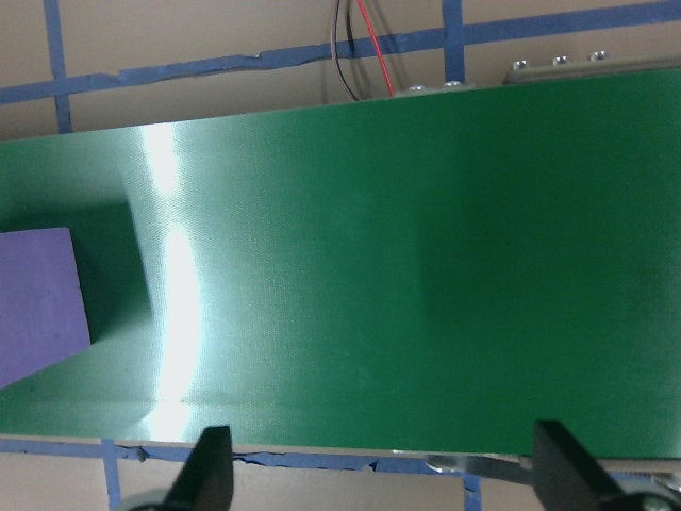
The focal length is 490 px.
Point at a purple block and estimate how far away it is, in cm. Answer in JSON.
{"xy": [44, 324], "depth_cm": 21.9}
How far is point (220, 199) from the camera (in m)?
0.218
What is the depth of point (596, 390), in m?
0.196
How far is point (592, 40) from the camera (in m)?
0.241
